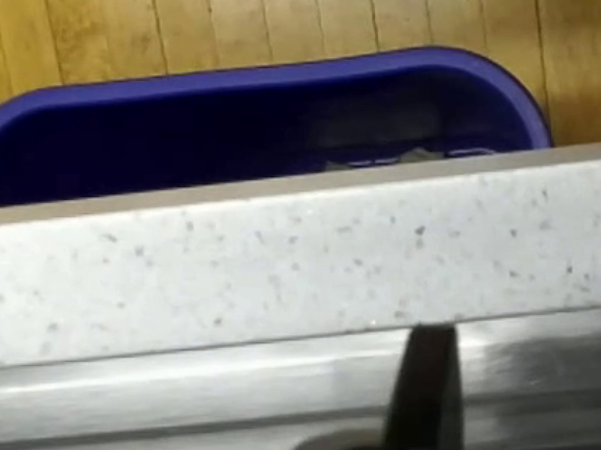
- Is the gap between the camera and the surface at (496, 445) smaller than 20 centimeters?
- no
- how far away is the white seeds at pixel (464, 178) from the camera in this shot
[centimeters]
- The camera can't see the white seeds from here.
